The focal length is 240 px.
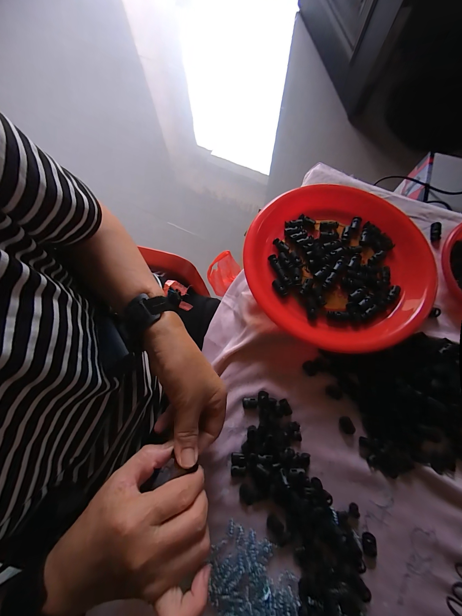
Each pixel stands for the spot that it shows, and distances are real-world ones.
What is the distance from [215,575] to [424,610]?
23.7 cm

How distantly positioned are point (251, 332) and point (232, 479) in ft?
0.62

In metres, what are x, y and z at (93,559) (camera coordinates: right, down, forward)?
(-0.107, 0.196, 0.187)

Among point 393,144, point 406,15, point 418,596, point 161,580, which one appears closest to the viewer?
point 161,580

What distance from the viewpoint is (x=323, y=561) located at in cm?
27.9

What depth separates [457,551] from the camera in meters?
0.28

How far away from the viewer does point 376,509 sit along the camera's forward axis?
293mm

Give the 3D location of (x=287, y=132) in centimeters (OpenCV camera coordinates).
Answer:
(29.1, -91.3, 124.4)

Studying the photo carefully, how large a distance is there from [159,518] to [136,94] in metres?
2.26

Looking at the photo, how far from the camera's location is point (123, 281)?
26.6 centimetres

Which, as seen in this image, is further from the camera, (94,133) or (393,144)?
(94,133)

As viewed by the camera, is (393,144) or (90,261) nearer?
(90,261)

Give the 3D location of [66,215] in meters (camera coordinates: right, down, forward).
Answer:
(-0.149, -0.084, 0.217)

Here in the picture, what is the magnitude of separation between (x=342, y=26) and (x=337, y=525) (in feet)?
5.01

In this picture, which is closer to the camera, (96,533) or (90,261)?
(96,533)

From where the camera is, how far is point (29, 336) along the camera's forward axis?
7.00 inches

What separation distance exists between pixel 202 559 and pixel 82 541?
0.10m

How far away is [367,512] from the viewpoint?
0.964 ft

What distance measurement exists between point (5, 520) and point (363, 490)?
0.37 meters

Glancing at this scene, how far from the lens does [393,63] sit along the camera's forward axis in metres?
0.91

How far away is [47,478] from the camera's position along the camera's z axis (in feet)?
0.76

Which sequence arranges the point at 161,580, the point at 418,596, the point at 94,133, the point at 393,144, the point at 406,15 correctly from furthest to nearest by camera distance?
the point at 94,133 > the point at 393,144 > the point at 406,15 > the point at 418,596 > the point at 161,580

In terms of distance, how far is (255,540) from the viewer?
0.29 metres
